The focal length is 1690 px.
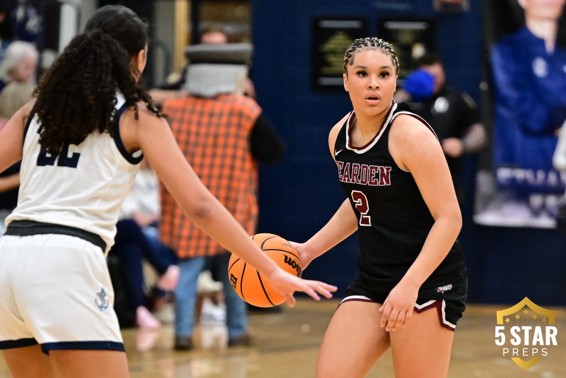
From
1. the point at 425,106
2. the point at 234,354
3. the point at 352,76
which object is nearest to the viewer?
the point at 352,76

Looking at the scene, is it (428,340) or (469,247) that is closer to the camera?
(428,340)

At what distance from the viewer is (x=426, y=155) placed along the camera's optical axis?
20.6 feet

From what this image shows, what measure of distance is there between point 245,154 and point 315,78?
425 cm

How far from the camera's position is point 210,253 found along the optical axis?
13.2 m

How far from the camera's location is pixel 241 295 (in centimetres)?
701

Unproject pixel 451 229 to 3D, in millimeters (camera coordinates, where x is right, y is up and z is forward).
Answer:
(617, -148, 6213)

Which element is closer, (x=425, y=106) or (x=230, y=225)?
(x=230, y=225)

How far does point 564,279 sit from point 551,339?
3.36 m

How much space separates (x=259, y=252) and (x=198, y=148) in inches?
307

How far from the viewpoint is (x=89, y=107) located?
18.3 ft

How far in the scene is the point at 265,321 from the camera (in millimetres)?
15878

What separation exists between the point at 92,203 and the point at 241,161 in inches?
305

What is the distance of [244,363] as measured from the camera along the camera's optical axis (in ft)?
40.1

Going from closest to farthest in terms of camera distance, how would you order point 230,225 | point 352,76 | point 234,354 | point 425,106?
point 230,225
point 352,76
point 234,354
point 425,106

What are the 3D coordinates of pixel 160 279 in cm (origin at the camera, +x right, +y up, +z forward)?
(-112, -82, 1540)

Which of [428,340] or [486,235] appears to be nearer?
[428,340]

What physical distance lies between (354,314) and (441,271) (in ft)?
1.26

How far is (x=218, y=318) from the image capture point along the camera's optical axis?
623 inches

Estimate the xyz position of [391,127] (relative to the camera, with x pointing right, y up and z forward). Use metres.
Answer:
(0.42, 0.24, 6.57)

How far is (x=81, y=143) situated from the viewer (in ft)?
18.5

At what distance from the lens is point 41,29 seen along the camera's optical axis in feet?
53.9

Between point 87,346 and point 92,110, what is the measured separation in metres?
0.78
